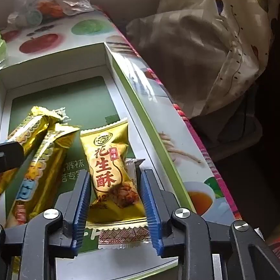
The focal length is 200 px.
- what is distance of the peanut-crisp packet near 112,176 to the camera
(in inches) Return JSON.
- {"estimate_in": 4.3}
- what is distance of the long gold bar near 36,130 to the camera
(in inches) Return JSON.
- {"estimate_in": 6.1}
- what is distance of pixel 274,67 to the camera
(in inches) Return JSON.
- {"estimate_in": 20.4}
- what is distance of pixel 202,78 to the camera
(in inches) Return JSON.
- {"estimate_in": 19.3}
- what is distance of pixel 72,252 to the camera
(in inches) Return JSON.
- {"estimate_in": 2.6}
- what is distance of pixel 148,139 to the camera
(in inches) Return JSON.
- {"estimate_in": 6.9}
